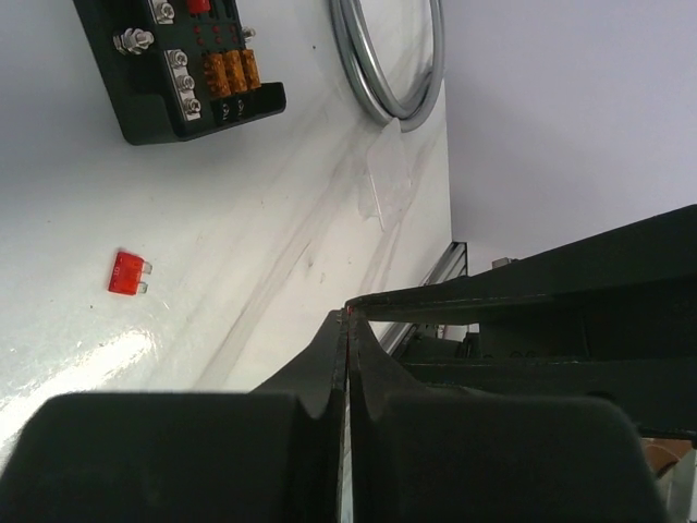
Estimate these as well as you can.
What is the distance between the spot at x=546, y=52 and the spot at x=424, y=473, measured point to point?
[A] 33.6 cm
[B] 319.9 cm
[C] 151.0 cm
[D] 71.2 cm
D
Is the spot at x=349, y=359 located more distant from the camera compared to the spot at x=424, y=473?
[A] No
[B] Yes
B
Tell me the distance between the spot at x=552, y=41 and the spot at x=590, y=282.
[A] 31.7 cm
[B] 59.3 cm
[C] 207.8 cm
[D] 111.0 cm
B
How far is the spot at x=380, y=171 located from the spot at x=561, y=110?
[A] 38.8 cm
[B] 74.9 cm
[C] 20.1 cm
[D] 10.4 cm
A
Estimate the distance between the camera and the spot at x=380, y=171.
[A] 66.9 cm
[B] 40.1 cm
B
